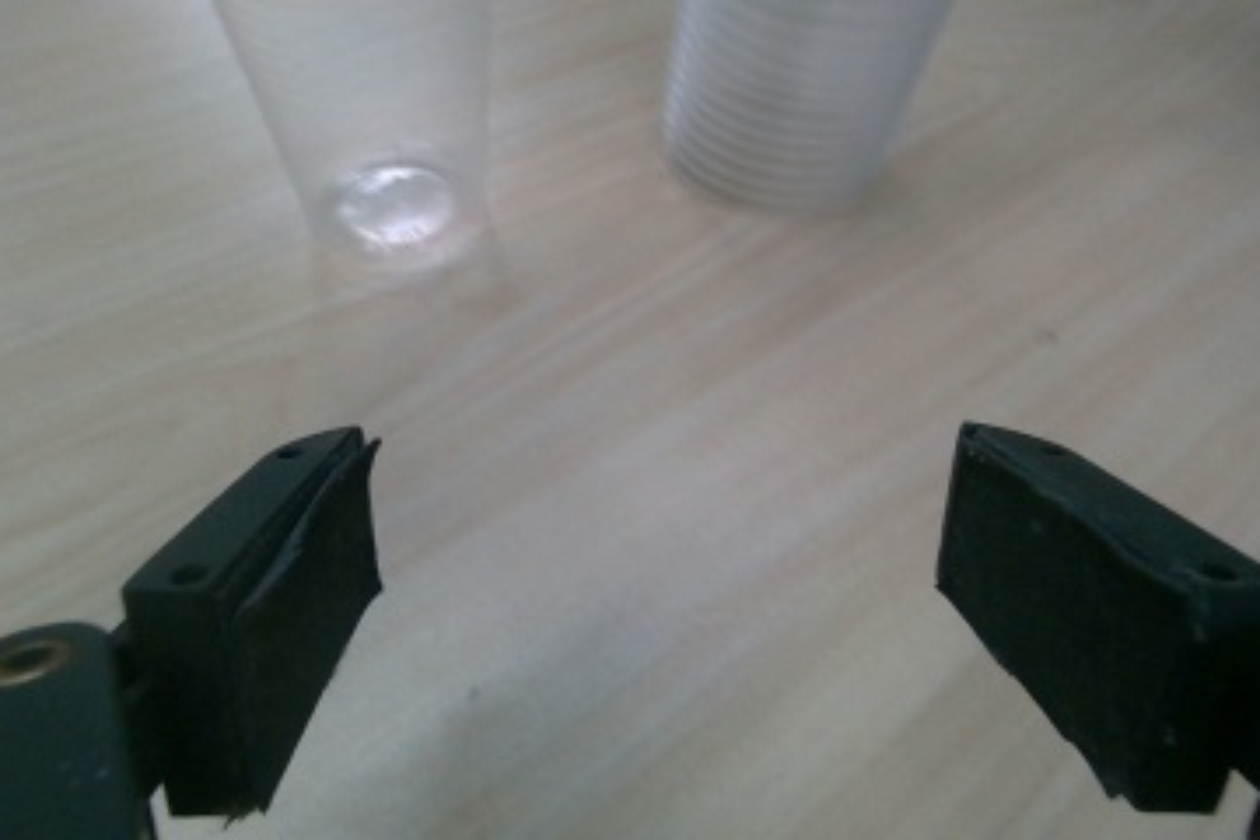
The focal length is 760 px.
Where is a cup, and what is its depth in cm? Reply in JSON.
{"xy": [365, 68], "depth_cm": 15.8}
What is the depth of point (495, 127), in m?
0.242
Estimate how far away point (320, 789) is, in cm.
13.5
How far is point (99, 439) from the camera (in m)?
0.171
